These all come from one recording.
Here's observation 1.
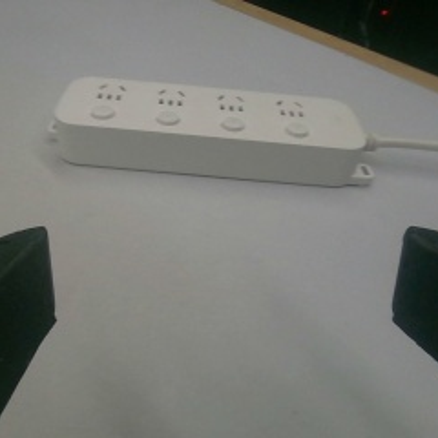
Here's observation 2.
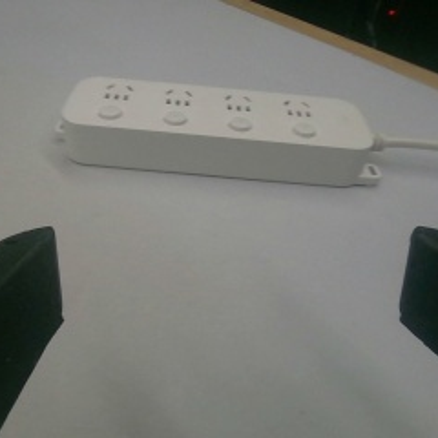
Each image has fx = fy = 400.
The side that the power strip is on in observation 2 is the left.
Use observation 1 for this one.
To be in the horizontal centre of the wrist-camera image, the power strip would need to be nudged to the right.
